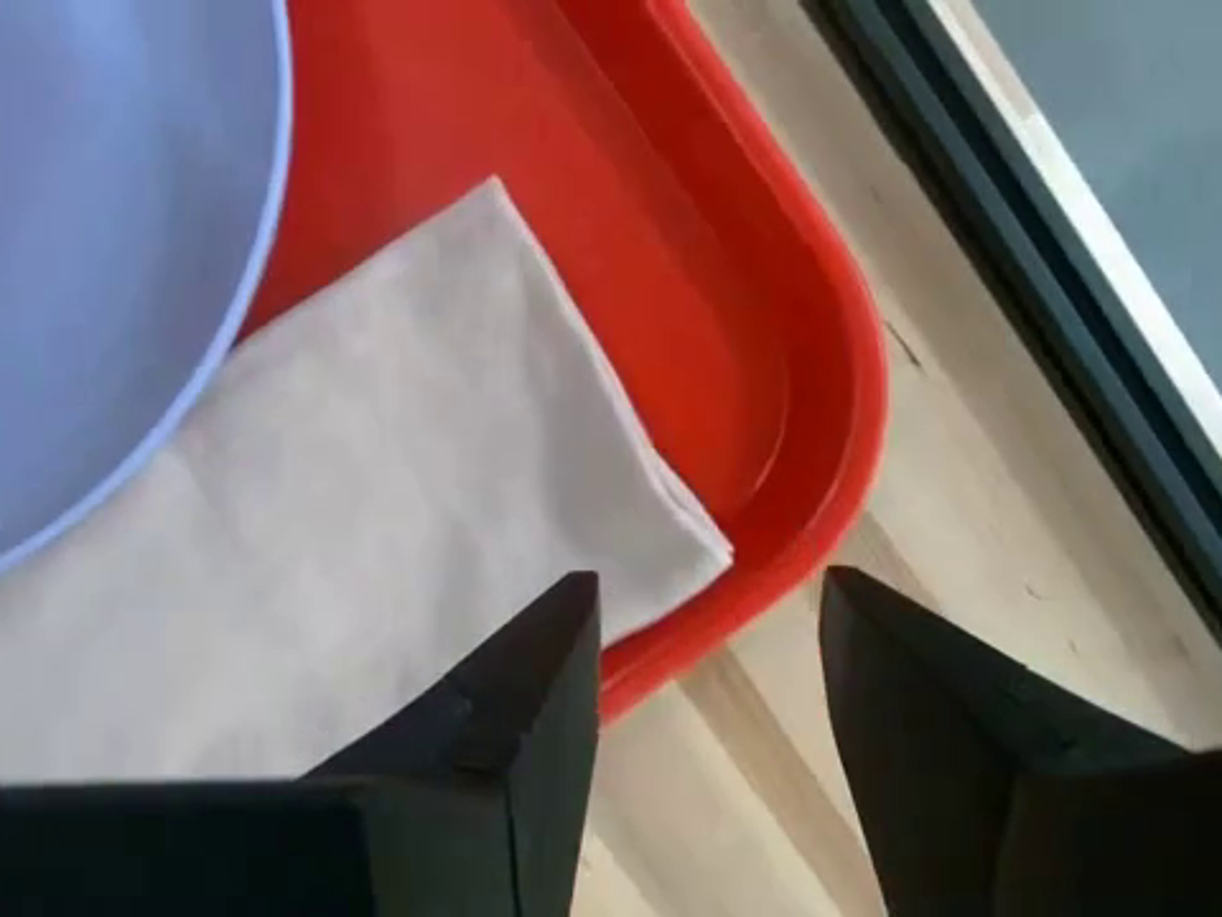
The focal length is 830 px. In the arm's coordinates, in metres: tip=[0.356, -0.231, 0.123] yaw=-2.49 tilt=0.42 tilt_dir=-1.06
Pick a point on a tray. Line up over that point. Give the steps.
Tray: pixel (571, 98)
Spot straight below the gripper: (643, 554)
Gap right in the image ≈ -0.020 m
Gap up in the image ≈ 0.129 m
Image right, in the arm's axes = (cos(yaw), sin(yaw)) = (cos(-2.49), sin(-2.49)) = (-0.795, -0.606)
Image up, in the arm's axes = (-sin(yaw), cos(yaw)) = (0.606, -0.795)
Move = gap right × image right + gap up × image up = -0.020 × (-0.795, -0.606) + 0.129 × (0.606, -0.795) = (0.094, -0.090) m
New position = tip + move = (0.356, -0.231) + (0.094, -0.090) = (0.450, -0.321) m
Distance to move = √(0.094² + (-0.090)²) = 0.130 m
Already lined up (within 0.02 m)? 0.130 ≥ 0.02, so no
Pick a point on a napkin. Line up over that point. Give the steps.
Napkin: pixel (406, 467)
Spot straight below the gripper: (643, 554)
Gap right in the image ≈ -0.062 m
Gap up in the image ≈ 0.022 m
Image right, in the arm's axes = (cos(yaw), sin(yaw)) = (cos(-2.49), sin(-2.49)) = (-0.795, -0.606)
Image up, in the arm's axes = (-sin(yaw), cos(yaw)) = (0.606, -0.795)
Move = gap right × image right + gap up × image up = -0.062 × (-0.795, -0.606) + 0.022 × (0.606, -0.795) = (0.063, 0.020) m
New position = tip + move = (0.356, -0.231) + (0.063, 0.020) = (0.419, -0.211) m
Distance to move = √(0.063² + 0.020²) = 0.066 m
Already lined up (within 0.02 m)? 0.066 ≥ 0.02, so no
